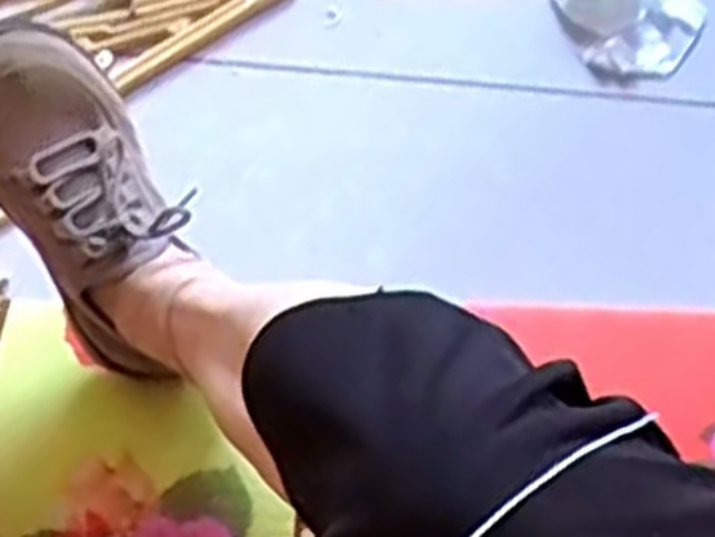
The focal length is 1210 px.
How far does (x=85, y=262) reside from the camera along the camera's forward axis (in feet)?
2.27

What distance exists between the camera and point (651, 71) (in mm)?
864

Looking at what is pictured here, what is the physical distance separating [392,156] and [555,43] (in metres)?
0.14

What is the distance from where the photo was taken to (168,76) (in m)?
0.88

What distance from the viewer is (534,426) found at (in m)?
0.39

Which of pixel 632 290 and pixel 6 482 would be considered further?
pixel 632 290

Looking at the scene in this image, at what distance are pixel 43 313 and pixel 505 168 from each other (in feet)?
1.13

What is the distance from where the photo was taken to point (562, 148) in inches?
35.22

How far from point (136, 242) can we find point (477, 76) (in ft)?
1.01

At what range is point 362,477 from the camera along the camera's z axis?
0.38 meters

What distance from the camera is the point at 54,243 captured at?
69.7cm

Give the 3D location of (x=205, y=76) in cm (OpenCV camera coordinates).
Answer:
(-10.7, -13.6, 88.7)

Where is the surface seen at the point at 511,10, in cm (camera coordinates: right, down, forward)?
(11.1, -18.4, 87.6)

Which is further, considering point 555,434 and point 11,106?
point 11,106

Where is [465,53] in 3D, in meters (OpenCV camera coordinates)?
(0.078, -0.155, 0.882)

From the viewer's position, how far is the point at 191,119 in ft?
2.87

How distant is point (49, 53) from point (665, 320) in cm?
42.2

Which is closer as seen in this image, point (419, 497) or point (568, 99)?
point (419, 497)

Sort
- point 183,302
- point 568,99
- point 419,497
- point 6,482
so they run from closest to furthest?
point 419,497 → point 183,302 → point 6,482 → point 568,99

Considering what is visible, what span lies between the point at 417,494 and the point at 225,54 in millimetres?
586

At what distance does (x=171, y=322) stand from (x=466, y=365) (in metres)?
0.28

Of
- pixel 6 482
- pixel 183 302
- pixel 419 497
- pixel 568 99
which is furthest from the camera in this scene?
pixel 568 99

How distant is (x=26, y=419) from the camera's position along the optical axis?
76.5 cm
